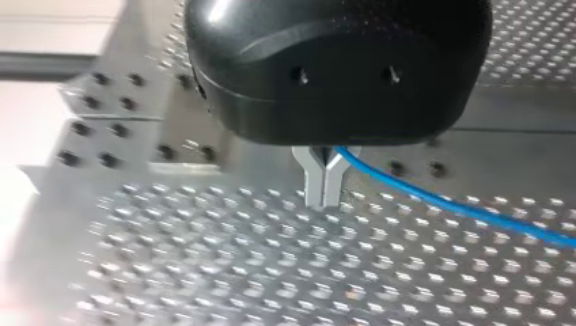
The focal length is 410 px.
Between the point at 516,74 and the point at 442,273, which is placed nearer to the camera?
the point at 442,273

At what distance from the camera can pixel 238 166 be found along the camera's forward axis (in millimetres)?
304

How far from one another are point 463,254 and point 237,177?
0.16m

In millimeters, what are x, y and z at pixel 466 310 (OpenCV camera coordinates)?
(102, 79, 242)

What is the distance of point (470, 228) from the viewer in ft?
0.91

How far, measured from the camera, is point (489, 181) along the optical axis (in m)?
0.30

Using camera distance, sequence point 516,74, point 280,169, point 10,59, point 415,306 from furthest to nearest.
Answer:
point 10,59, point 516,74, point 280,169, point 415,306

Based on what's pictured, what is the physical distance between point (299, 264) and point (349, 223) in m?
0.04

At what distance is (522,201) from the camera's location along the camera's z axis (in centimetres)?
29.1

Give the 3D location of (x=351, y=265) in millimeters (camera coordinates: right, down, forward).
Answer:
(36, 56, 258)

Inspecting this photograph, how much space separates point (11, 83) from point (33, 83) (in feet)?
0.08

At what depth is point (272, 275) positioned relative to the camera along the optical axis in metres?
0.25

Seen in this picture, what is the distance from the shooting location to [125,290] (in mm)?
245

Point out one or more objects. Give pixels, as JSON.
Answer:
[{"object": "cable", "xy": [461, 211]}]

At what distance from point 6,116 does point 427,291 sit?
421 millimetres

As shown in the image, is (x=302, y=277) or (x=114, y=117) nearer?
(x=302, y=277)

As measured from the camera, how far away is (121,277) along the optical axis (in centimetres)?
25.0

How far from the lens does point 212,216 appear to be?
0.909ft
